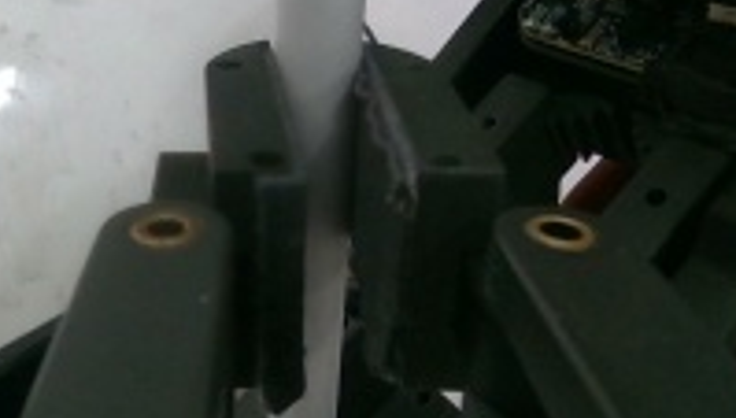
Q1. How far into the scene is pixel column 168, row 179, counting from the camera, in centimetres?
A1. 9.4 centimetres

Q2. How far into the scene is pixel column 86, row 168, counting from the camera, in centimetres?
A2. 22.0 centimetres

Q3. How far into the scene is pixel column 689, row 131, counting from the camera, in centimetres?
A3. 13.6 centimetres

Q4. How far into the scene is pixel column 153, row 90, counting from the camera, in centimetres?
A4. 24.3 centimetres

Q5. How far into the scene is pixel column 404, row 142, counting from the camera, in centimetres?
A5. 9.2 centimetres

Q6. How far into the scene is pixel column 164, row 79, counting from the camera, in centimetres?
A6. 24.6 centimetres

